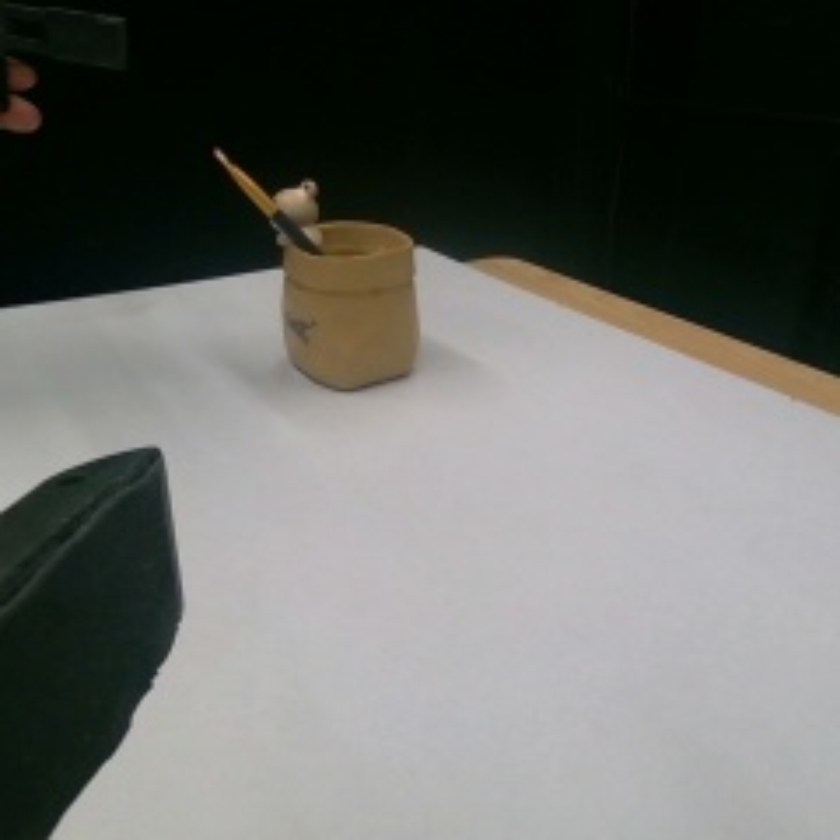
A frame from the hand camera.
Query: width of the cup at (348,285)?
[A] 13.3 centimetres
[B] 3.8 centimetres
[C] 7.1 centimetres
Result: C
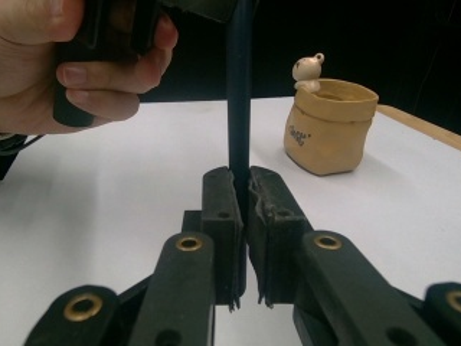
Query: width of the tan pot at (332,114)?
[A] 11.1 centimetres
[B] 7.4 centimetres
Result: B
